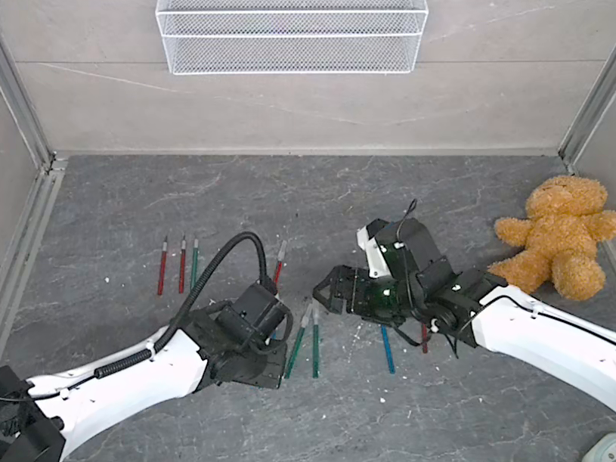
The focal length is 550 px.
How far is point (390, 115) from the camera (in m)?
1.192
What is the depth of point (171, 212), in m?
1.138
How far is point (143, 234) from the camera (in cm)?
109.6
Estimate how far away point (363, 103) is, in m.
1.170
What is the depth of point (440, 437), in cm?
85.3
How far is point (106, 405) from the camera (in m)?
0.486
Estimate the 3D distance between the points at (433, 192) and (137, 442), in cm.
74.3
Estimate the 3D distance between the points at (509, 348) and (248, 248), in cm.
34.0
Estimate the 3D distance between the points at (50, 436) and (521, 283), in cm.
79.4
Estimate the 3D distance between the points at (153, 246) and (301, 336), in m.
0.343
